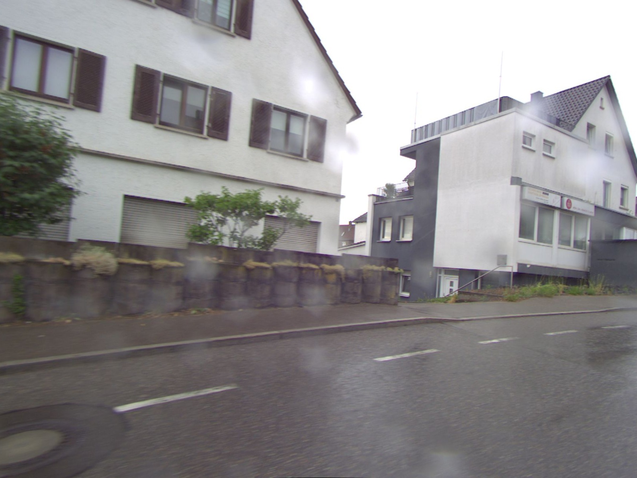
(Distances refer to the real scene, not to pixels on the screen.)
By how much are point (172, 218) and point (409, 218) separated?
18064 millimetres

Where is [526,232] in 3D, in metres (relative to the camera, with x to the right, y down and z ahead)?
(9.51, -0.28, 17.82)

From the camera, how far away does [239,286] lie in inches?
296

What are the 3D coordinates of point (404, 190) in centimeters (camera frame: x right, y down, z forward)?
(480, -260, 2176)

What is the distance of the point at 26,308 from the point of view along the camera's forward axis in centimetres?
576

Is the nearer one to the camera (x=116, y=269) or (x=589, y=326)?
(x=116, y=269)

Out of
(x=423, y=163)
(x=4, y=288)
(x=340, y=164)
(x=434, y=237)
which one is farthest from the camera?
(x=423, y=163)

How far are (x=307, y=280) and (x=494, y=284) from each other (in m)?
9.02

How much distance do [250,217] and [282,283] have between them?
2489mm

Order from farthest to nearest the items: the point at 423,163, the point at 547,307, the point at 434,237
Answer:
the point at 423,163 → the point at 434,237 → the point at 547,307

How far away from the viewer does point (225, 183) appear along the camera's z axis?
1063 cm

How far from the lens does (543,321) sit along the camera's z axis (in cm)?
774

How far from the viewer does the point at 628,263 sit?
16.2 metres

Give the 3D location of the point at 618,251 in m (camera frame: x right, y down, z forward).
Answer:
(12.79, 0.53, 16.55)

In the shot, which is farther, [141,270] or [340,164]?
[340,164]

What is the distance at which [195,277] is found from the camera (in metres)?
7.02

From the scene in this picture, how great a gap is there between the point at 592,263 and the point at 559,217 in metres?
2.53

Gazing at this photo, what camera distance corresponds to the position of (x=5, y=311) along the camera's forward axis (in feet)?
18.3

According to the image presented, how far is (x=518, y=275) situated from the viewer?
1613 centimetres

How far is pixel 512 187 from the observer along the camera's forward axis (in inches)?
610

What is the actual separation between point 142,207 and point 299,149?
4.57 meters

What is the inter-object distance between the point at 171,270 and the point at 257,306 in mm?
1701
